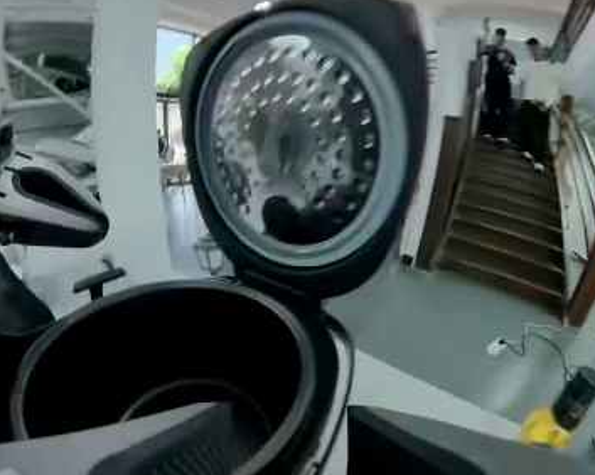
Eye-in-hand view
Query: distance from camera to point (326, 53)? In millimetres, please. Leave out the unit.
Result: 173
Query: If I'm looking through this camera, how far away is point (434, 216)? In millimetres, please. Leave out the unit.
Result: 2005
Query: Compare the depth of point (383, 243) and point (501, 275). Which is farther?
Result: point (501, 275)
